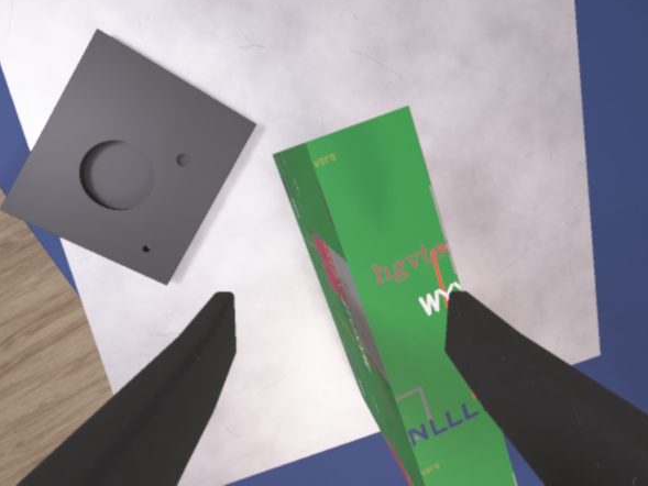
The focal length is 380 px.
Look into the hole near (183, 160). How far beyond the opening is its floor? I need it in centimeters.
0.4
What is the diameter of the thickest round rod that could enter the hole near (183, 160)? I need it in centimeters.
0.9
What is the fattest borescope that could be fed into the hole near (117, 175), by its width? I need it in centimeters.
4.6
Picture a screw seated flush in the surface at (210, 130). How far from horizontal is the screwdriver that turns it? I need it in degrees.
90
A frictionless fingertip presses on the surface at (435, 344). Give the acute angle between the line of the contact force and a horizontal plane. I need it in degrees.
90
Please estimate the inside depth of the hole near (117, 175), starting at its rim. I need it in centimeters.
0.9
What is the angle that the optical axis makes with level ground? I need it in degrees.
73
